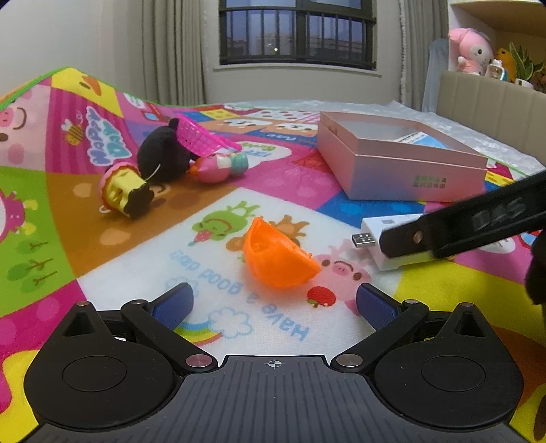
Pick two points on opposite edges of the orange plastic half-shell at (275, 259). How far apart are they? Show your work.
Actual size ≈ 3.0 cm
Edges: (259, 281), (291, 239)
Size in the image = √((291 − 259)² + (281 − 239)²) = 53 px
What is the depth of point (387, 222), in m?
0.180
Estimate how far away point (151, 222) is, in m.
0.233
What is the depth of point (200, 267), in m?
0.178
